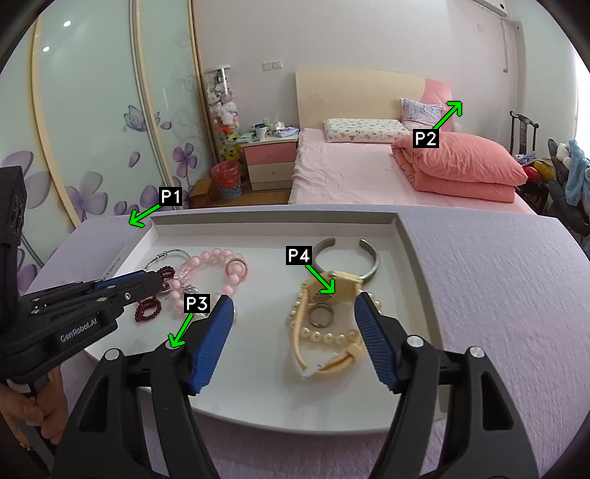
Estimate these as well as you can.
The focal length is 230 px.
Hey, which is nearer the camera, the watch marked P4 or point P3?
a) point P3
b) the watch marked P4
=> a
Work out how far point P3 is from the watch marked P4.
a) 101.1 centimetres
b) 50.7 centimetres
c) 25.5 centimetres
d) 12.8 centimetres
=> d
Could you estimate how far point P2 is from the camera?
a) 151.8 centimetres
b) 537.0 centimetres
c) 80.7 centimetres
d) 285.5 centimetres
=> a
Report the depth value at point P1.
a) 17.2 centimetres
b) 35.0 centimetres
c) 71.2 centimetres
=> b
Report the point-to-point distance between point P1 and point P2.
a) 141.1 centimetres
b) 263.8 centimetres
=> b
